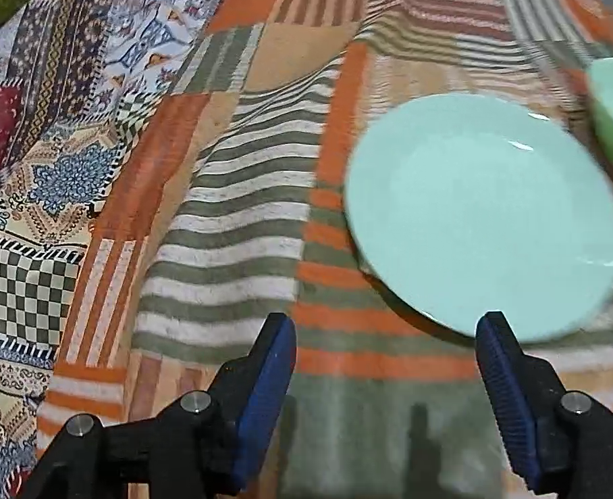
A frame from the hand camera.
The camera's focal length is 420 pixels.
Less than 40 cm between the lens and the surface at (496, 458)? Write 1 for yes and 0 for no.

1

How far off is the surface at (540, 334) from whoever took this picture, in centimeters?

19 cm.

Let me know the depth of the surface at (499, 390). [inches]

Approximately 3 in.

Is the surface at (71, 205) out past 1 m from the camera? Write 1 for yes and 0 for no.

0

